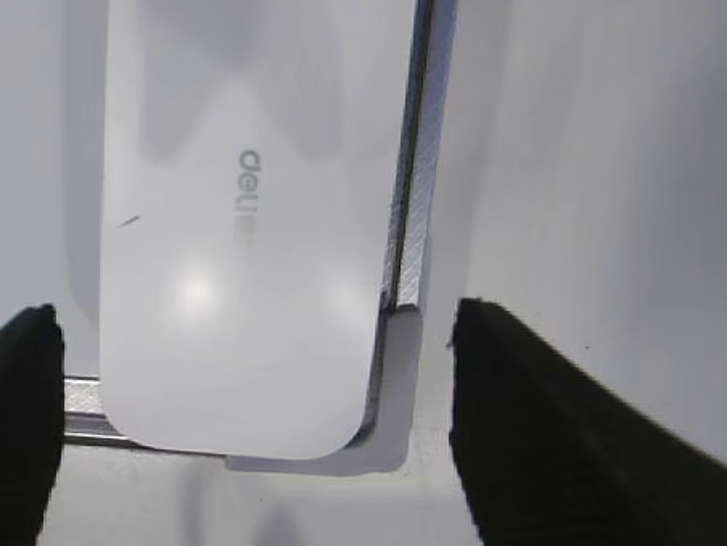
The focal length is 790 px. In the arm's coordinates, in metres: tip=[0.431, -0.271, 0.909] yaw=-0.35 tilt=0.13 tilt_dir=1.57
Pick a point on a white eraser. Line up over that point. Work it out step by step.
White eraser: at (253, 152)
Going straight down, the gripper lands at: (258, 243)
Gap right in the picture ≈ -0.001 m
Gap up in the picture ≈ 0.020 m
Picture right, in the arm's axes = (cos(yaw), sin(yaw)) = (cos(-0.35), sin(-0.35)) = (0.939, -0.343)
Picture up, in the arm's axes = (-sin(yaw), cos(yaw)) = (0.343, 0.939)
Move = gap right × picture right + gap up × picture up = -0.001 × (0.939, -0.343) + 0.020 × (0.343, 0.939) = (0.006, 0.019) m
Goal = tip + move = (0.431, -0.271) + (0.006, 0.019) = (0.437, -0.252) m
Length of the move = √(0.006² + 0.019²) = 0.01992 m
Lined up before moving (within 0.02 m)? 0.01992 < 0.02, so yes
